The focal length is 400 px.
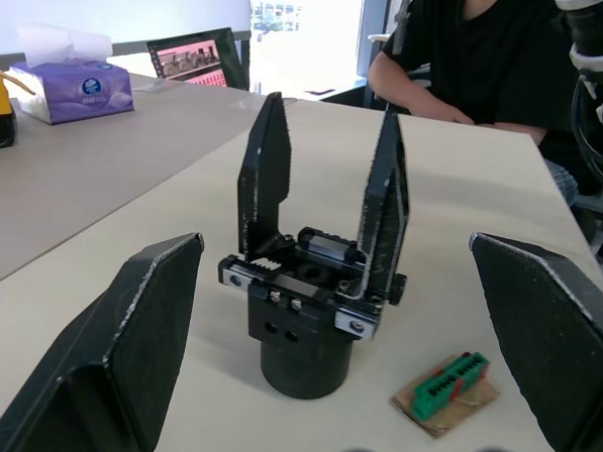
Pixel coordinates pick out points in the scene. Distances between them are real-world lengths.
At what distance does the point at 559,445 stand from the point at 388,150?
0.095m

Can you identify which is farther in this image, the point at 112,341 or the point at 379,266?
the point at 379,266

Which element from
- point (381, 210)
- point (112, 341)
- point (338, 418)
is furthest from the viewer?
point (338, 418)

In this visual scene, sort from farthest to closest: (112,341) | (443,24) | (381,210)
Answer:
(443,24), (381,210), (112,341)

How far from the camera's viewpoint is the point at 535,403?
7.5cm

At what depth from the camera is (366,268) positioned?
0.153m

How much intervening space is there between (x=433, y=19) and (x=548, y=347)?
1.004 meters

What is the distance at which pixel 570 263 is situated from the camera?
7.4cm

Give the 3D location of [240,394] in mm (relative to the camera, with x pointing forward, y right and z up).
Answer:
(198, -30, -84)

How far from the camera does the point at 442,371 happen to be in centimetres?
20.0

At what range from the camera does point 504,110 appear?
2.850ft

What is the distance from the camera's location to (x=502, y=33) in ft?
2.773

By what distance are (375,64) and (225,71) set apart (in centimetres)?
39.5

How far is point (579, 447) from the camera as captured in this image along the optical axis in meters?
0.065

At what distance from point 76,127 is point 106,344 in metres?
0.576

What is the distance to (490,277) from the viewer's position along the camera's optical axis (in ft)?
0.300

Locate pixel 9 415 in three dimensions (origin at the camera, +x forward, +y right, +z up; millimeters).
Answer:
(55, -40, -26)

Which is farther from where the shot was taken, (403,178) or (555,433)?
(403,178)

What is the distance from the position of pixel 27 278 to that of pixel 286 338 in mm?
204

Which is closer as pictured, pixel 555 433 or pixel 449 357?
pixel 555 433

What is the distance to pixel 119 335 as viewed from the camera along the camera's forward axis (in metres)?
0.062

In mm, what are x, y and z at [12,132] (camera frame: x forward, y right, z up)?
(460, -337, 109)

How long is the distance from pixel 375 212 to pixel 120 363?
98 millimetres
